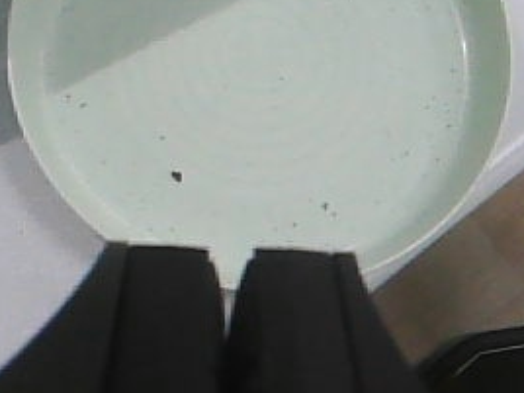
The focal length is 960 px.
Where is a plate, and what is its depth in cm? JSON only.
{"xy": [259, 36], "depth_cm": 36.7}
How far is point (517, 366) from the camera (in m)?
1.028
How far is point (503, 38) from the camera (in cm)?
35.8
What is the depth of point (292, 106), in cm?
35.8
